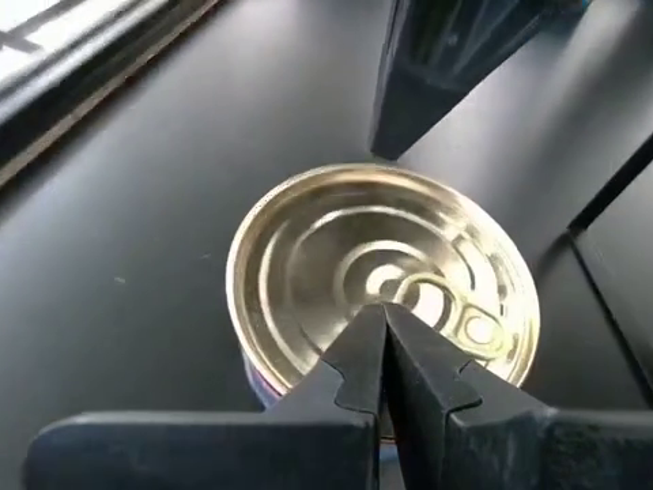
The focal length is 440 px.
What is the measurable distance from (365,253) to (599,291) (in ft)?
0.38

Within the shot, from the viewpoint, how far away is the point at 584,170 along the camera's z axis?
0.23 metres

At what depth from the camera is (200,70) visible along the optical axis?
23.8cm

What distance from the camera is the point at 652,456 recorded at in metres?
0.03

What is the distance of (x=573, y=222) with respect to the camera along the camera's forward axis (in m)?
0.20

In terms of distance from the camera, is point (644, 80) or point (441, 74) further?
point (644, 80)

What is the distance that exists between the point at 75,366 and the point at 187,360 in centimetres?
3.3

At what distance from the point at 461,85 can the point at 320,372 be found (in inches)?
4.47

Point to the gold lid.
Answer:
(384, 291)

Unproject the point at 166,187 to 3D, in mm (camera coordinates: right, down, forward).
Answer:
(-66, -24, 187)

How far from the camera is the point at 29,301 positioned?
15.0 centimetres

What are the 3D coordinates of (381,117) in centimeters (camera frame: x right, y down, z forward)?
(2.0, -4.5, 15.7)

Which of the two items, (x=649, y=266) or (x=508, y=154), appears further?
(x=508, y=154)

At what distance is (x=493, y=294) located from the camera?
12.2cm

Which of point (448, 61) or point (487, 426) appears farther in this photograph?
point (448, 61)

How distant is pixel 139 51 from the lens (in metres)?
0.23

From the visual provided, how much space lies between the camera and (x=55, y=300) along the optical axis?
15.1cm

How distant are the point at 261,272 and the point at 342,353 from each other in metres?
0.05
